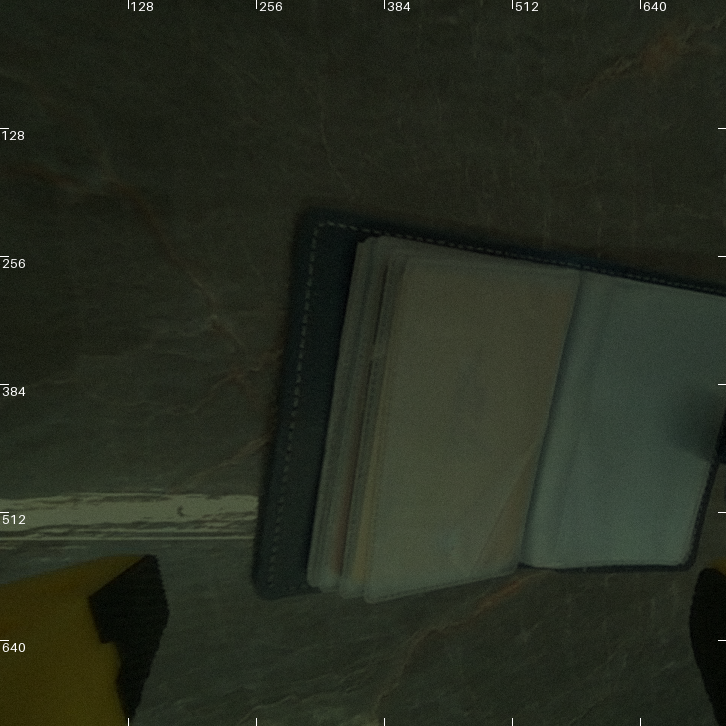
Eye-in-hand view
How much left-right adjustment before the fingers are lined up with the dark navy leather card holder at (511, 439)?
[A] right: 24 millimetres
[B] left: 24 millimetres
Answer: [A] right: 24 millimetres
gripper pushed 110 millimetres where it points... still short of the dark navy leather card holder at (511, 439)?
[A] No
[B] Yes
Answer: [A] No
